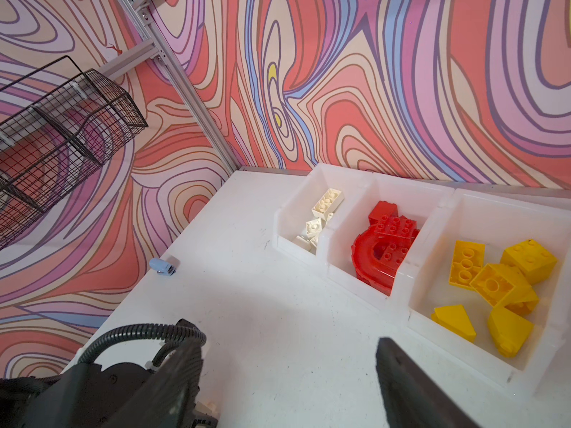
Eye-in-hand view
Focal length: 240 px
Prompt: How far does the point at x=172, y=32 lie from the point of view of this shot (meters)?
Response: 0.605

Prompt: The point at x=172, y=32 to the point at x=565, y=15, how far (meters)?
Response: 0.715

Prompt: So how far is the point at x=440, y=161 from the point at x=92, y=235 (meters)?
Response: 0.788

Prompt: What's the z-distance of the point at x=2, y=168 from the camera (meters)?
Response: 0.459

